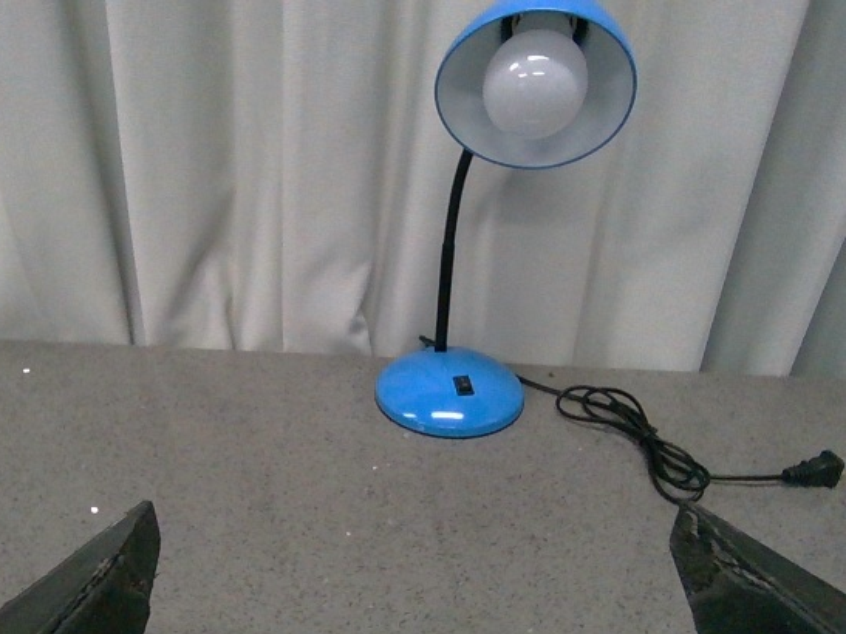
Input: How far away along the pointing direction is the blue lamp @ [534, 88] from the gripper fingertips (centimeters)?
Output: 31.0 cm along the approach axis.
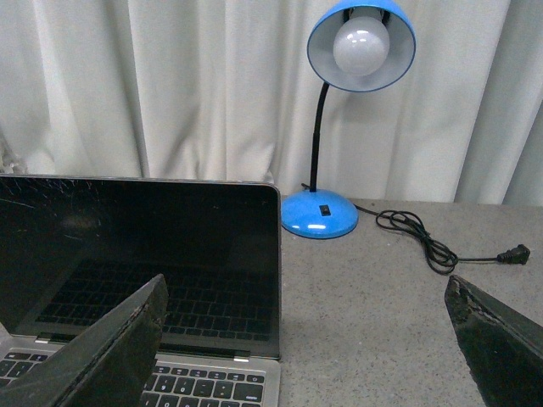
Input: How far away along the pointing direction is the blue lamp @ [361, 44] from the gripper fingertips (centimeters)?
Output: 31.6 cm along the approach axis.
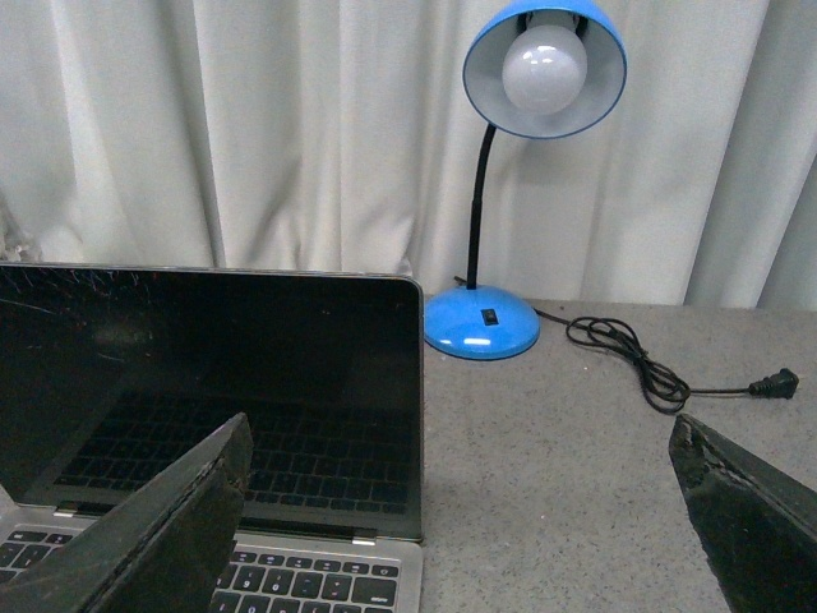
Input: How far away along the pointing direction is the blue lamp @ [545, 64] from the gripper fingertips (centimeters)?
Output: 31.6 cm along the approach axis.
